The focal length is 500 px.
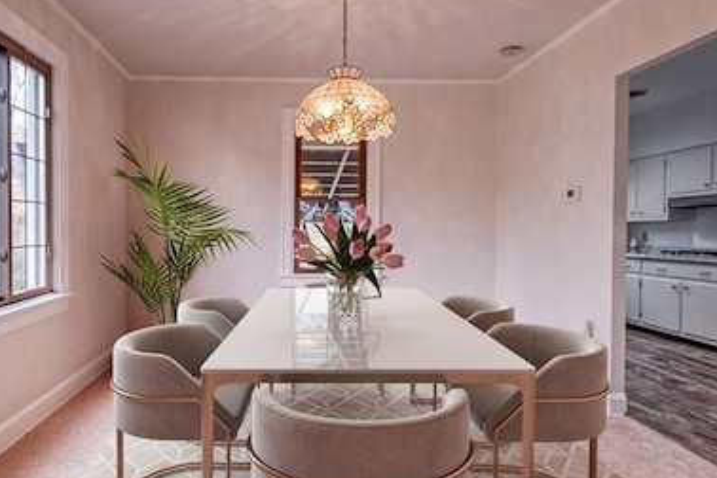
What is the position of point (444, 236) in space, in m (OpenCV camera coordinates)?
(0.81, -0.03, 5.09)

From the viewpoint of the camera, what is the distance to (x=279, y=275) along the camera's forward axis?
15.8 feet

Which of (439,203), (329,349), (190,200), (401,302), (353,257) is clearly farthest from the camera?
(439,203)

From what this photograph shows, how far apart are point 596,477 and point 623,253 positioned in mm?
1567

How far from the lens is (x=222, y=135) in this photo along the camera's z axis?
467cm

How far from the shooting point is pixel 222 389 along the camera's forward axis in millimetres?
2103

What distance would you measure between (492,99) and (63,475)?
4.64m

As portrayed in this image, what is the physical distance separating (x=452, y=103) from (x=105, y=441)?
13.5 feet

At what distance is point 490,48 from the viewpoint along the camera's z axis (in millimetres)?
4139

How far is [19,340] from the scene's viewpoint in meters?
2.60

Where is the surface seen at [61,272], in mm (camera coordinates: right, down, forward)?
(-1966, 221, 3095)

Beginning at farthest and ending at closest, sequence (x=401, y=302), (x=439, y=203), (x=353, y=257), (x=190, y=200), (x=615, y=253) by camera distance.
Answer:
(x=439, y=203) → (x=190, y=200) → (x=615, y=253) → (x=401, y=302) → (x=353, y=257)

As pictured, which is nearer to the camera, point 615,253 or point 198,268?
point 615,253

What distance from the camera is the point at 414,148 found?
4998 mm

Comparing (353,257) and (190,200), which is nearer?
(353,257)

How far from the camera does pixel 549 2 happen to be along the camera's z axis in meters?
3.34

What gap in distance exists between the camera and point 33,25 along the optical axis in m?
2.69

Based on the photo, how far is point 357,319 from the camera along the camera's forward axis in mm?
2259

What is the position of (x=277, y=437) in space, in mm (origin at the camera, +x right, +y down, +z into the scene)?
(-217, 517, 1299)

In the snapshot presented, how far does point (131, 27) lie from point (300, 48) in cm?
127

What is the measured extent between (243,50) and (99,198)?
5.41 feet

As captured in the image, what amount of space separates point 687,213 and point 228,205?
5.21 meters

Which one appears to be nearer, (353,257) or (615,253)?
(353,257)
